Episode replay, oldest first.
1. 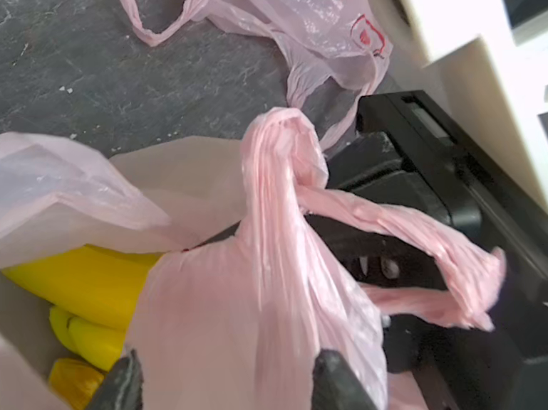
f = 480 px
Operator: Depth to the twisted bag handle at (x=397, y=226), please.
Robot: Depth: 5.0 inches.
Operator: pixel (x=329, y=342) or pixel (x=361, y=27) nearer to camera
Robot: Pixel (x=329, y=342) is the nearer one.
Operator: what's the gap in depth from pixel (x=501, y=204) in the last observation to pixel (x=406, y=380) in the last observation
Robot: 1.3 inches more distance.
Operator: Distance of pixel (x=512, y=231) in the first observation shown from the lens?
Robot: Pixel (x=512, y=231) in the first observation shown sits about 5.4 inches away.
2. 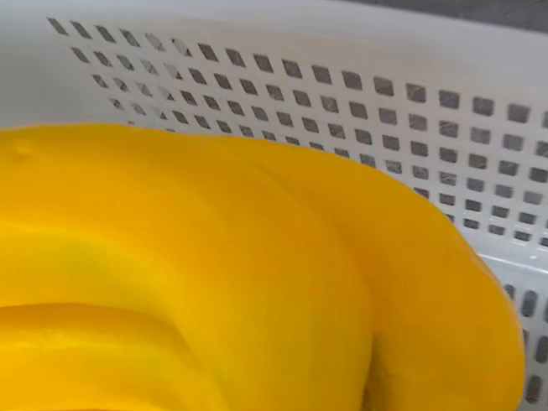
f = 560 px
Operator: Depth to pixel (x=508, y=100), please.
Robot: 6.4 inches or so.
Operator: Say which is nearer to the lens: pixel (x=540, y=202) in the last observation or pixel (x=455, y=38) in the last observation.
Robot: Going with pixel (x=455, y=38) in the last observation.
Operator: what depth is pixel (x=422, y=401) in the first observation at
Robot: Around 6.9 inches.
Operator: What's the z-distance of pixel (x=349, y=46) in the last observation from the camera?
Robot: 6.8 inches from the camera.
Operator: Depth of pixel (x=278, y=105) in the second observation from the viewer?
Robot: Depth: 8.4 inches.
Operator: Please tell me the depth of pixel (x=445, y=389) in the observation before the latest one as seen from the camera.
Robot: That's 6.3 inches.
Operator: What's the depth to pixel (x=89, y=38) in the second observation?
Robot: About 8.9 inches.
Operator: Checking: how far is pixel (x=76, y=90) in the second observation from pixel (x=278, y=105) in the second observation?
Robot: Estimated: 3.5 inches.
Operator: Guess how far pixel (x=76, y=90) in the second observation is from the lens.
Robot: It's 9.8 inches away.
